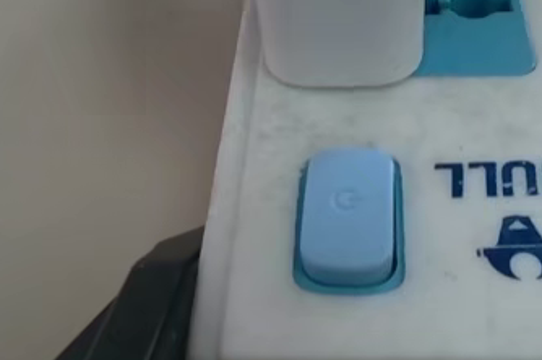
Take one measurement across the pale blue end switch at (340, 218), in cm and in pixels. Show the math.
Actual span ≈ 1.1 cm
Endpoints: (301, 218), (395, 218)
Apparent span = 395 - 301 = 94 px
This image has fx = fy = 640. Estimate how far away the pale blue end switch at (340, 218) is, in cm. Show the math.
Distance = focal length × actual span / apparent span = 640 × 1.1 / 94 = 7.5 cm
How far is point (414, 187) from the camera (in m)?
0.082
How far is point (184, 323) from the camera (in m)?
0.072
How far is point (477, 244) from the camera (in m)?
0.077
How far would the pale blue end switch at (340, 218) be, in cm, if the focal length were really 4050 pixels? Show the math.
Distance = focal length × actual span / apparent span = 4050 × 1.1 / 94 = 47.4 cm
